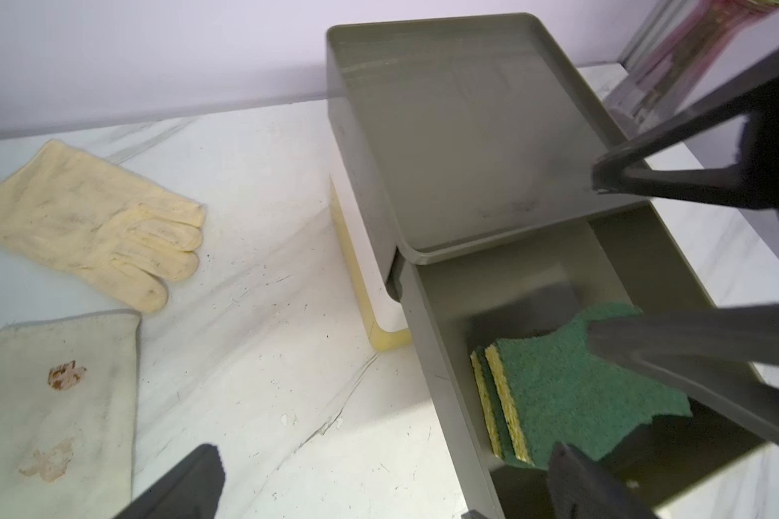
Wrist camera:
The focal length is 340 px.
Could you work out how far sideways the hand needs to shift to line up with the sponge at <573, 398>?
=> Roughly 0.104 metres to the right.
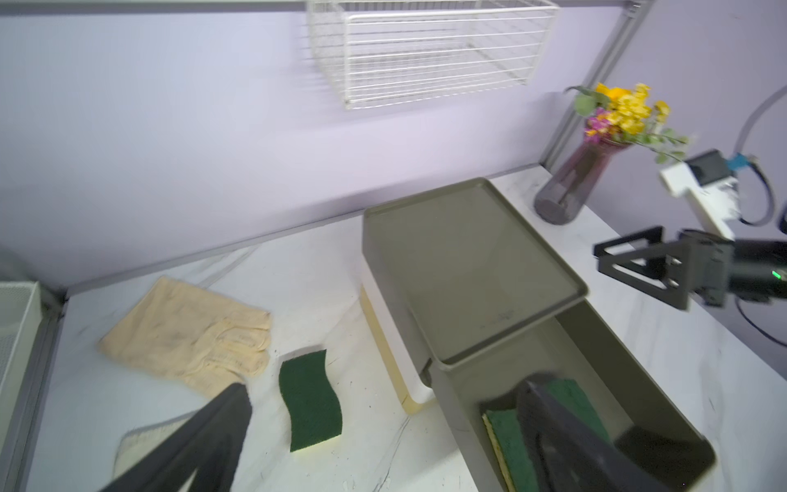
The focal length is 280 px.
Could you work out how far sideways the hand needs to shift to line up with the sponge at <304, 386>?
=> Roughly 0.118 metres to the left.
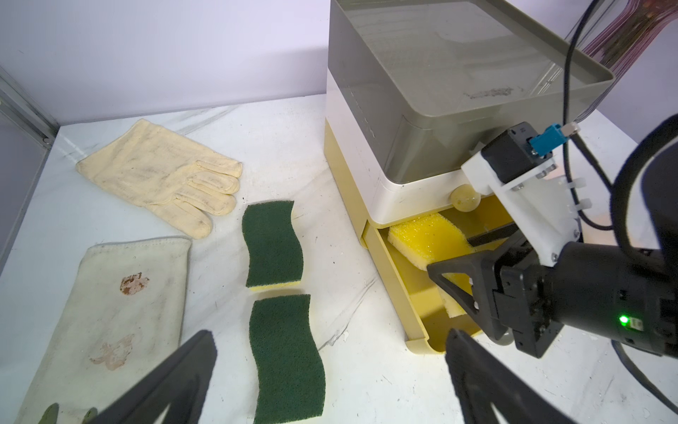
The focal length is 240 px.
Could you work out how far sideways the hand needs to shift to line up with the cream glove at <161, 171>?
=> Roughly 0.274 metres to the left.
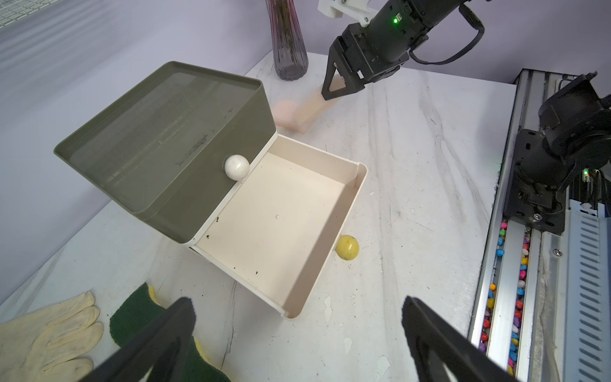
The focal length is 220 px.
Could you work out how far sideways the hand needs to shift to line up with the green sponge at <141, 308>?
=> Roughly 0.254 metres to the left.
